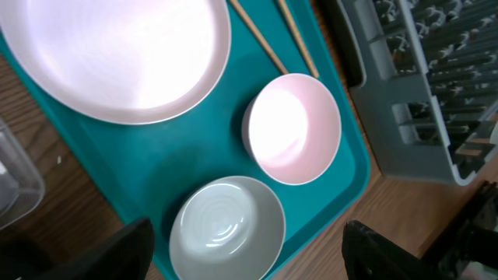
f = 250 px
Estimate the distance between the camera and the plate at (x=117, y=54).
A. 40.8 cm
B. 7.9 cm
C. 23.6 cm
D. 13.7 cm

C

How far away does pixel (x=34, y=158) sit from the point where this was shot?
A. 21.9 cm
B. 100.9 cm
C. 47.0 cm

A

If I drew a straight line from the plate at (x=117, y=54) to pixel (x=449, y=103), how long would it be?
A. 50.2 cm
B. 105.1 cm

A

